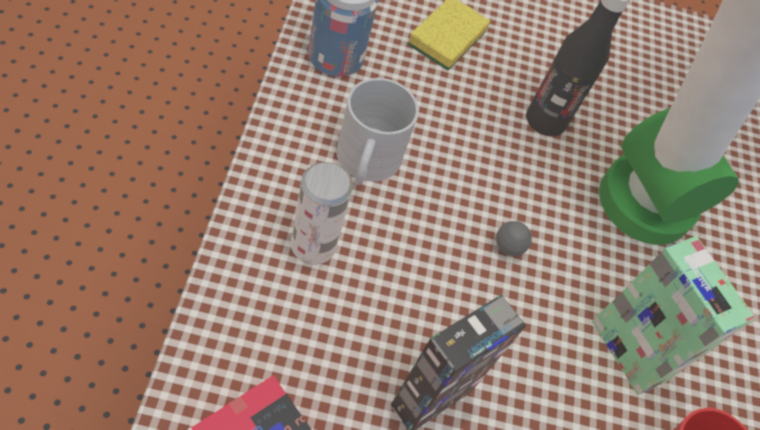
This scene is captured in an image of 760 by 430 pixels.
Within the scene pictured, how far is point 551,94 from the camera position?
996 mm

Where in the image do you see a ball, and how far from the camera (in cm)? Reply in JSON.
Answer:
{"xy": [513, 238], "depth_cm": 90.6}

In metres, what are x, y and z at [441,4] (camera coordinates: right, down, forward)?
(0.089, -0.304, 1.120)

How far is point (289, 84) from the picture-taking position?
1.018 metres

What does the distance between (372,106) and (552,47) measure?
34.4 cm

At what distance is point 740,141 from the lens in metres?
1.116

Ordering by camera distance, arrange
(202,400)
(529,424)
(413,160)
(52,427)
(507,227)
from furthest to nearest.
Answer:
(52,427) > (413,160) > (507,227) > (529,424) > (202,400)

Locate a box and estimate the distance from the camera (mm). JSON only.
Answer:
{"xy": [456, 362], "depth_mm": 655}

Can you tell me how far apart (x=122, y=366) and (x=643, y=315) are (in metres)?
1.018

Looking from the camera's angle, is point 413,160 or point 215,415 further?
point 413,160

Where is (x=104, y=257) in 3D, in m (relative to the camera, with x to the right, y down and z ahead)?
(-0.561, 0.087, 1.575)

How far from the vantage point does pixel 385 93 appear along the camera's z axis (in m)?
0.941

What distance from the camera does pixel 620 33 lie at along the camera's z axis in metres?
1.194

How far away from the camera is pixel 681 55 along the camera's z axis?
1193mm

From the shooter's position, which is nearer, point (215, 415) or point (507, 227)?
point (215, 415)

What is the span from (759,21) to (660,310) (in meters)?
0.296

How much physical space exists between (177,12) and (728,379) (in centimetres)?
157.3

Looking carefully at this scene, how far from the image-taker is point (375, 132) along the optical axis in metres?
0.878

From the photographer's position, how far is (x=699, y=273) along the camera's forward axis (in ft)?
2.469
